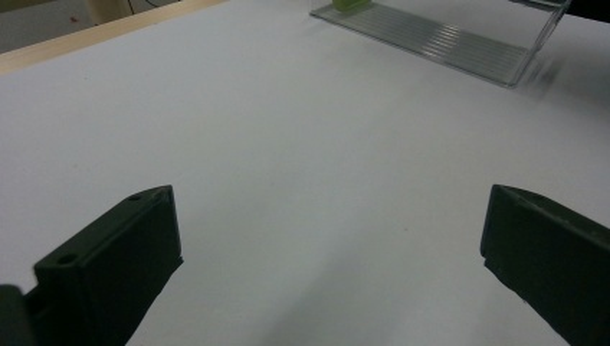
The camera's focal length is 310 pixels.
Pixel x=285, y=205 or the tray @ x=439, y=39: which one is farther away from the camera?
the tray @ x=439, y=39

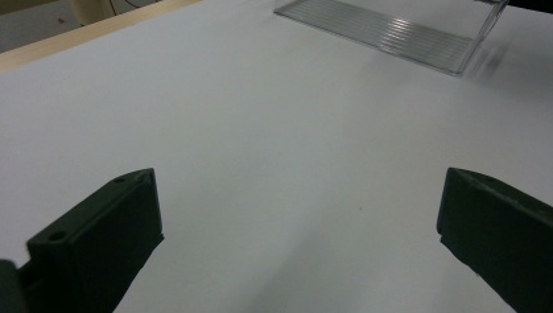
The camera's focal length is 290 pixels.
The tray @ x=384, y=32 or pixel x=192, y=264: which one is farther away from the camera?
the tray @ x=384, y=32

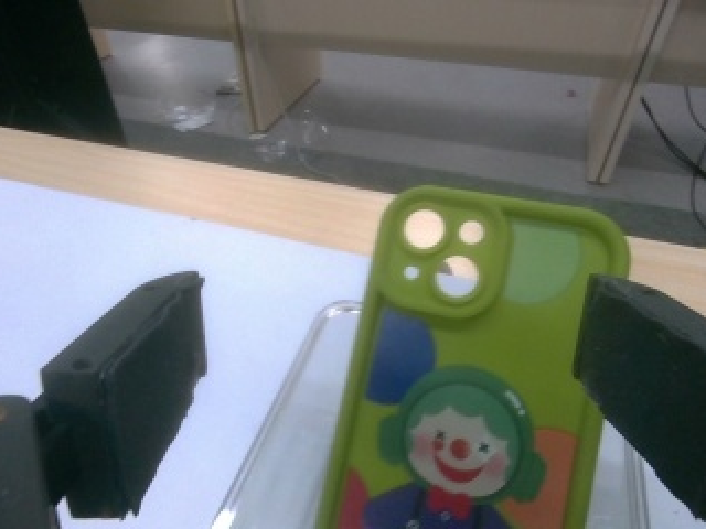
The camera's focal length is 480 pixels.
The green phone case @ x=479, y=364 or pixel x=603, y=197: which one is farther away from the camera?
pixel x=603, y=197

